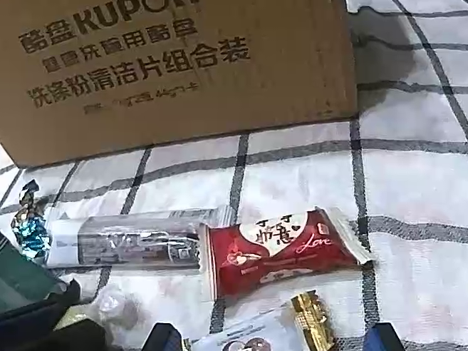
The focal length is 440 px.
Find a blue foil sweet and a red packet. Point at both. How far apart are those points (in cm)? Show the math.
Blue foil sweet: pixel (30, 230), depth ≈ 21.0 cm
Red packet: pixel (243, 257), depth ≈ 16.6 cm
Difference in the image plane ≈ 11.9 cm
Depth difference = 21.0 − 16.6 = 4.4 cm
Total distance = √(difference in the image plane² + depth difference²) = √(11.9² + 4.4²) = 12.7 cm
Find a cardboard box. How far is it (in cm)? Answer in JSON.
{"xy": [172, 2], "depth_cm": 18.1}
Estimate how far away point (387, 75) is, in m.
0.254
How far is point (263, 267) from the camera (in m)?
0.166
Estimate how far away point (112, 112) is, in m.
0.236
